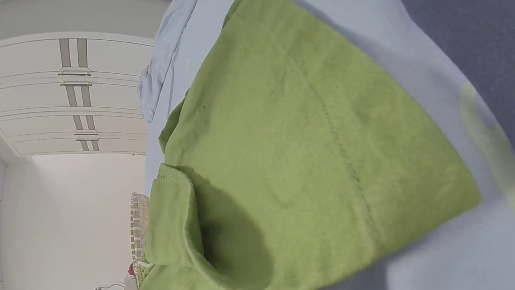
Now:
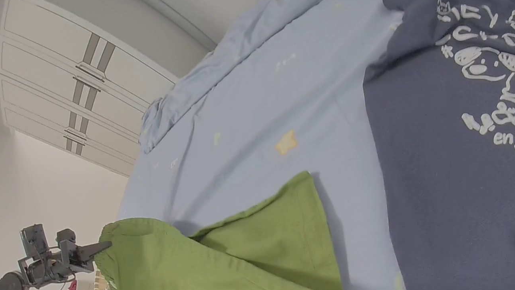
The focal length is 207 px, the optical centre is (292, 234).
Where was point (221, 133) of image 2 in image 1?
[189, 61]
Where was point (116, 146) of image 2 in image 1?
[127, 129]
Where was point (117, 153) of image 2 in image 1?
[131, 134]
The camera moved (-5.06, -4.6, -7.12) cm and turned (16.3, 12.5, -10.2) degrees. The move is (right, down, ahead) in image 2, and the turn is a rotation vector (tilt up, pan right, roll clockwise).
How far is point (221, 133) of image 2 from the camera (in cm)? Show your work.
In image 1: (189, 61)
Lens distortion: too large to triangulate
Depth by eye: about 37.7 cm
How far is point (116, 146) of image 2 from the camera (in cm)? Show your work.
In image 1: (127, 129)
Lens distortion: too large to triangulate
Depth by eye: about 145.3 cm
